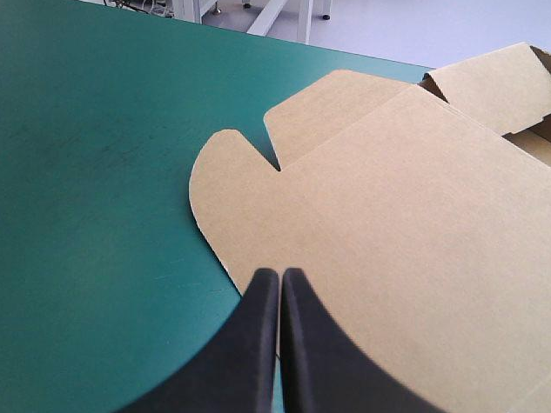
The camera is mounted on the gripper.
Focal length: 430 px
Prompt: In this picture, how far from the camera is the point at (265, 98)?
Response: That's 60.3 cm.

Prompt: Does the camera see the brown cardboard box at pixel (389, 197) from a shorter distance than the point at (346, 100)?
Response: Yes

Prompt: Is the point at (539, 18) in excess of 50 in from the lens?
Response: Yes

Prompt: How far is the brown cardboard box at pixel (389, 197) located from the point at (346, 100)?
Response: Estimated: 14.1 cm.

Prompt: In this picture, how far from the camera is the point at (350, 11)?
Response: Maybe 254.9 cm.

